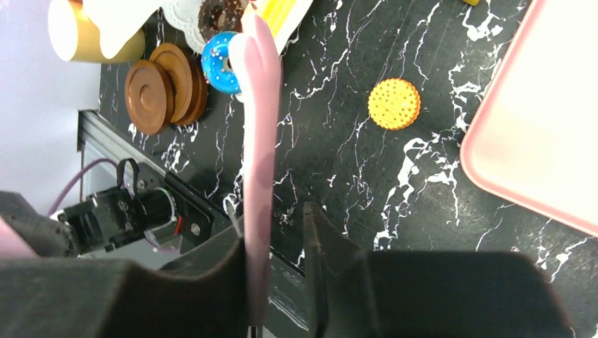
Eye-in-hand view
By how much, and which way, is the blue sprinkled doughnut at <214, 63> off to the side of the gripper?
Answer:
8.4 cm left, more or less.
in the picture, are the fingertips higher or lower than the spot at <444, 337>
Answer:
In the picture, the fingertips appear higher than the spot at <444, 337>.
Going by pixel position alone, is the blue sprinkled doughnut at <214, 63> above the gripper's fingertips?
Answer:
Yes.
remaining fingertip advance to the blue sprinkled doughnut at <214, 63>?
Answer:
23.0 cm in the pointing direction.
